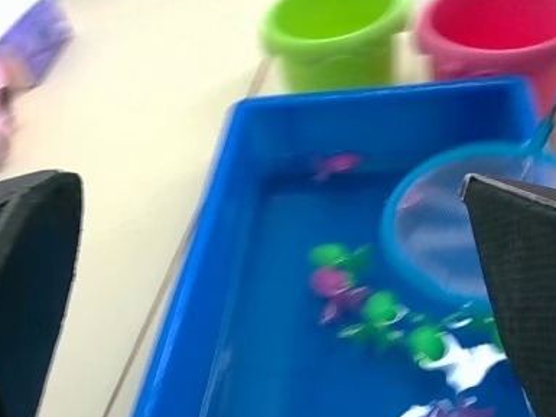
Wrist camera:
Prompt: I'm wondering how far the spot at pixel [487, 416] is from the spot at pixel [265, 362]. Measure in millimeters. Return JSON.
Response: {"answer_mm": 114}

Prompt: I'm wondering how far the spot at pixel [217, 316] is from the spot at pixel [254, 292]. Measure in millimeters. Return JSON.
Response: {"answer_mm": 33}

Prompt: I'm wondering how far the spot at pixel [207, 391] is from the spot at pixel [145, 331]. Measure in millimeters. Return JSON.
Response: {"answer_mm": 64}

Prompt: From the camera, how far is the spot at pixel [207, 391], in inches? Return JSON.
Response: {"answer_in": 11.7}

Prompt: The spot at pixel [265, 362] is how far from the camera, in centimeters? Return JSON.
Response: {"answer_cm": 30.8}

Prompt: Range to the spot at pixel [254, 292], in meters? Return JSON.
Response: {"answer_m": 0.343}

